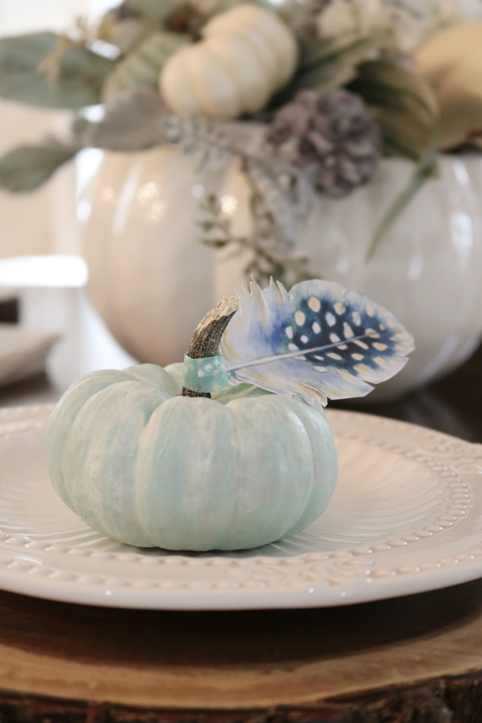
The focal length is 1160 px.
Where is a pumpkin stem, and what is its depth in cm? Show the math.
Pixel: (210, 335)
Opposite edges: (184, 396), (227, 297)
Span in the image = √((227 - 184)² + (396 - 297)²) = 108 px
True span ≈ 3.7 cm
Depth = focal length · true span / span in the image = 1160 · 3.7 / 108 = 39.7 cm
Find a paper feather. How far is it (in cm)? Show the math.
Pixel: (312, 341)
Opposite edges: (224, 335), (413, 347)
Span in the image = √((413 - 224)² + (347 - 335)²) = 189 px
True span ≈ 6.6 cm
Depth = focal length · true span / span in the image = 1160 · 6.6 / 189 = 40.5 cm
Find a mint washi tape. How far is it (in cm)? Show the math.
Pixel: (205, 374)
Opposite edges: (183, 373), (227, 375)
Span in the image = √((227 - 183)² + (375 - 373)²) = 44 px
True span ≈ 1.5 cm
Depth = focal length · true span / span in the image = 1160 · 1.5 / 44 = 39.5 cm
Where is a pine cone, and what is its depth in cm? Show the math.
Pixel: (329, 137)
Opposite edges: (289, 102), (370, 175)
Span in the image = √((370 - 289)² + (175 - 102)²) = 109 px
True span ≈ 6.2 cm
Depth = focal length · true span / span in the image = 1160 · 6.2 / 109 = 66.0 cm
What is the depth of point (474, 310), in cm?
74.4
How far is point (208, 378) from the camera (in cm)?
40.3
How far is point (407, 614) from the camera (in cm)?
37.8
